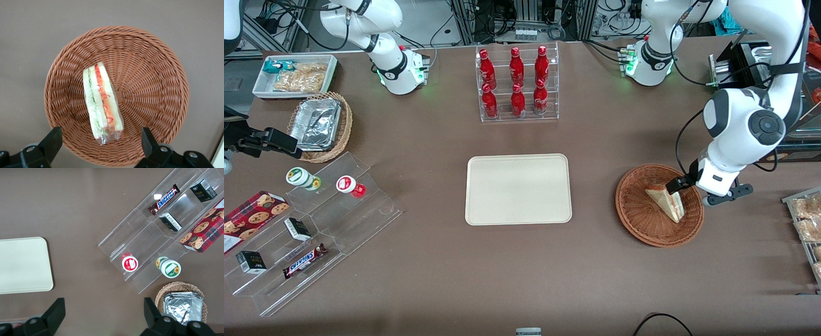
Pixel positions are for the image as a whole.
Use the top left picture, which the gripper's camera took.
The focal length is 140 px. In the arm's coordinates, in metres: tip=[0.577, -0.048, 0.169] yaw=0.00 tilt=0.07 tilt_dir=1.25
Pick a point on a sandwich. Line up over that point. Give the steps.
Sandwich: pixel (101, 103)
Going straight down, the gripper lands at: (104, 112)
Error right in the image ≈ -0.005 m
Error up in the image ≈ 0.014 m
Image right, in the arm's axes = (cos(yaw), sin(yaw)) = (cos(0.00), sin(0.00)) = (1.000, 0.000)
Image up, in the arm's axes = (-sin(yaw), cos(yaw)) = (0.000, 1.000)
Move = error right * image right + error up * image up = -0.005 * (1.000, 0.000) + 0.014 * (0.000, 1.000) = (-0.005, 0.014) m
New position = tip + move = (0.577, -0.048) + (-0.005, 0.014) = (0.572, -0.034) m
Distance to move = sqrt((-0.005)^2 + 0.014^2) = 0.015 m
Already lined up (within 0.02 m)? 0.015 < 0.02, so yes
